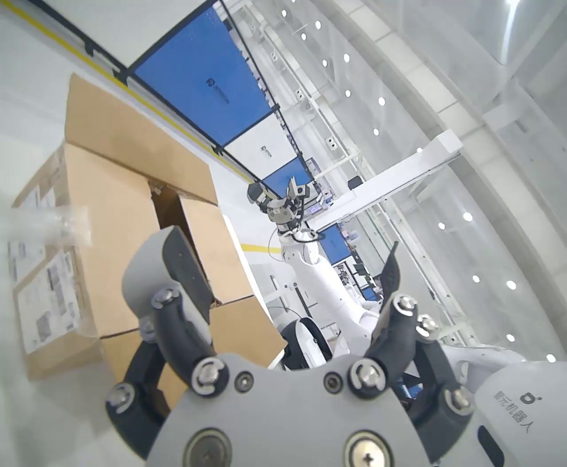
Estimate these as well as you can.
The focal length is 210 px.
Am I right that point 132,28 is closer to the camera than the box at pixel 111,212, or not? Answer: No.
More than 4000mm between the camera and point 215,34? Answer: No.
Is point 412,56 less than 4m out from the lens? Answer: No.
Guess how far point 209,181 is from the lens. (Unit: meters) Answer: I'd estimate 0.517m.
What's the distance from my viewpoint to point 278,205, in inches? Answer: 21.2in or so.
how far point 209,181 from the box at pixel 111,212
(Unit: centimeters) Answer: Around 29.0cm, point to point.
